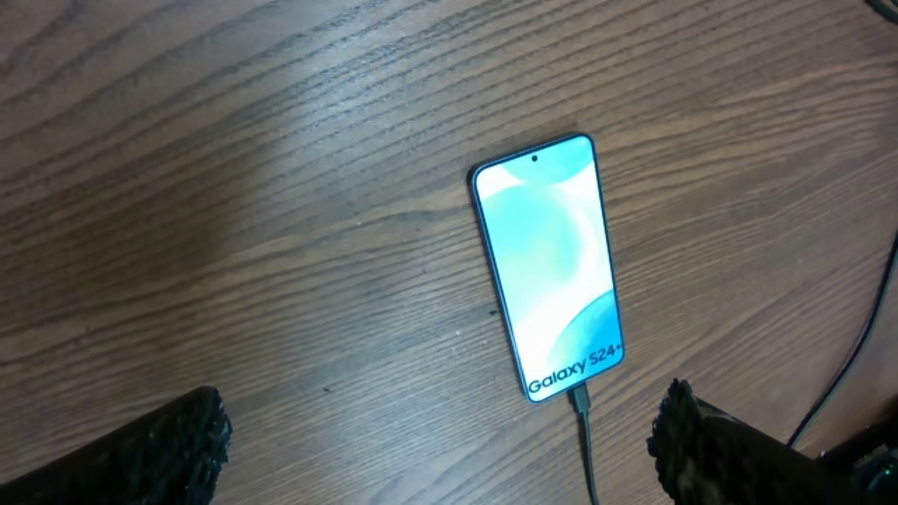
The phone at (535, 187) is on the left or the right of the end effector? Pretty sure it's right.
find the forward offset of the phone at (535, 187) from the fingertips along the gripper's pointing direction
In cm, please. Around 16.9 cm forward.
